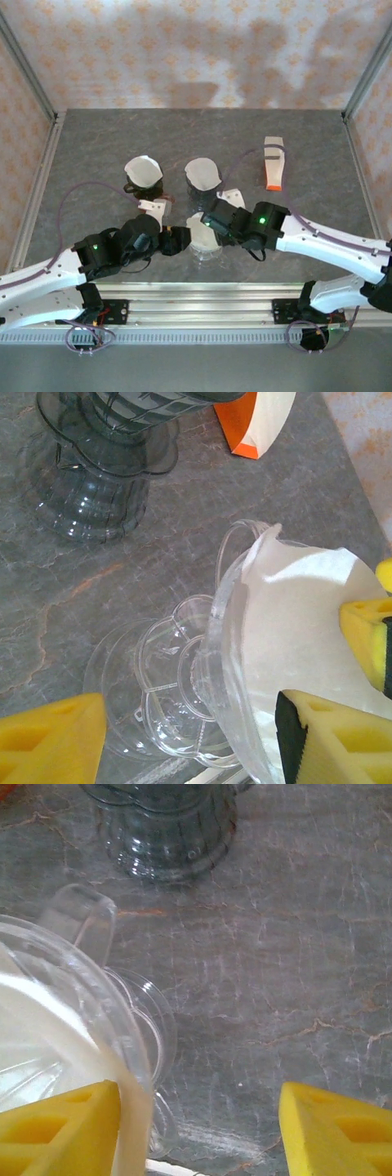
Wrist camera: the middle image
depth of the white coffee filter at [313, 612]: The distance from the camera to the white coffee filter at [313, 612] is 5.8 inches.
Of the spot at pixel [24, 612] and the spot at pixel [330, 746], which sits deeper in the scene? For the spot at pixel [24, 612] versus the spot at pixel [330, 746], the deeper object is the spot at pixel [24, 612].
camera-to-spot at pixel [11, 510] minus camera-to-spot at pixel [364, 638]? The spot at pixel [11, 510] sits deeper in the scene than the spot at pixel [364, 638], by 4.5 inches.
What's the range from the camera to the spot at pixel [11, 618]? From the lens, the spot at pixel [11, 618] is about 8.9 inches away.
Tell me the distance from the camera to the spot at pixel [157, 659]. The distance from the camera to the spot at pixel [157, 659] is 10.9 inches.
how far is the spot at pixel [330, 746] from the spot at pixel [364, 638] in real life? The spot at pixel [330, 746] lies at a distance from the spot at pixel [364, 638] of about 3.3 inches.
